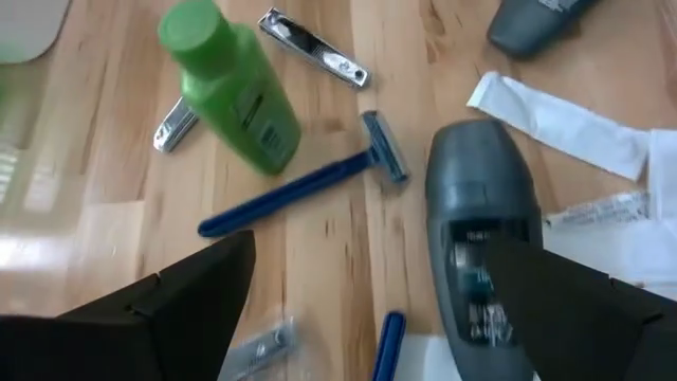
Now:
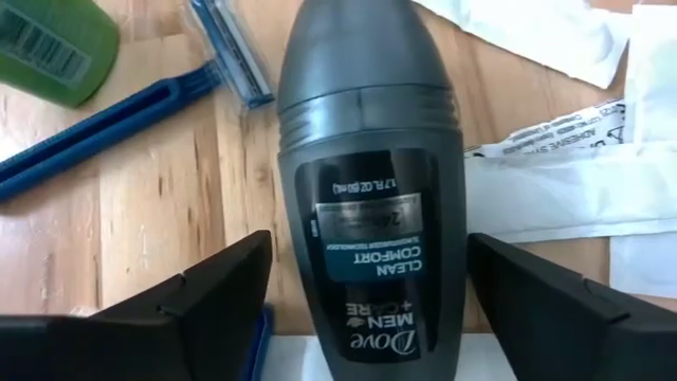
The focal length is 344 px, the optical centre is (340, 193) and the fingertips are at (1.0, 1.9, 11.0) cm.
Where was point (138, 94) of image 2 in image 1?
[319, 170]
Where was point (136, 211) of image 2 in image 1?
[310, 244]
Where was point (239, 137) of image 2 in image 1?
[380, 200]
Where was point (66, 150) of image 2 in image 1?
[271, 203]
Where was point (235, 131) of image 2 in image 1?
[377, 197]
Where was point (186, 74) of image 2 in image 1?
[350, 158]
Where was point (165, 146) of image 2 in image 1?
[330, 203]
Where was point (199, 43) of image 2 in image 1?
[356, 139]
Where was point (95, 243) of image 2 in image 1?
[282, 264]
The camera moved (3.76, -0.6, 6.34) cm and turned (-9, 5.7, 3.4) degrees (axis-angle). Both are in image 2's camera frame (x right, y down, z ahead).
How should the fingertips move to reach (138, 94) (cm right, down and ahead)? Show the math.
Same point in image 1: (319, 170)
Lens distortion: small
Corrected for the turn = (319, 170) rotated by (9, -5.7, -3.4) degrees = (280, 116)
Disparity in x = 280 - 138 = 142 px
Pixels from centre = 280 - 340 = -60 px
Depth = (focal length × move right - pixels from centre × move ahead) / disparity = (344 × 3.76 - (-60) × 6.34) / 142 = (1293.44 - (-380.4)) / 142 = 1673.84 / 142 = 11.8 cm
Right of the camera = (x - centre x) × depth / focal length = (138 - 340) × 11.8 / 344 = -6.9 cm
Down from the camera = (y - centre y) × depth / focal length = (94 - 193) × 11.8 / 344 = -3.4 cm
Offset = (right, down, depth) - fingertips = (-6.9, -3.4, 11.8) - (1.0, 1.9, 11.0) = (-7.9, -5.3, 0.8) cm
Between the fingers? no
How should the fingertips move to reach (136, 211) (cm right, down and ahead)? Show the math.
Same point in image 1: (310, 244)
Lens distortion: small
Corrected for the turn = (310, 244) rotated by (9, -5.7, -3.4) degrees = (277, 193)
Disparity in x = 277 - 136 = 141 px
Pixels from centre = 277 - 340 = -63 px
Depth = (focal length × move right - pixels from centre × move ahead) / disparity = (344 × 3.76 - (-63) × 6.34) / 141 = (1293.44 - (-399.42)) / 141 = 1692.86 / 141 = 12.0 cm
Right of the camera = (x - centre x) × depth / focal length = (136 - 340) × 12.0 / 344 = -7.1 cm
Down from the camera = (y - centre y) × depth / focal length = (211 - 193) × 12.0 / 344 = 0.6 cm
Offset = (right, down, depth) - fingertips = (-7.1, 0.6, 12.0) - (1.0, 1.9, 11.0) = (-8.1, -1.3, 1.0) cm
Between the fingers? no
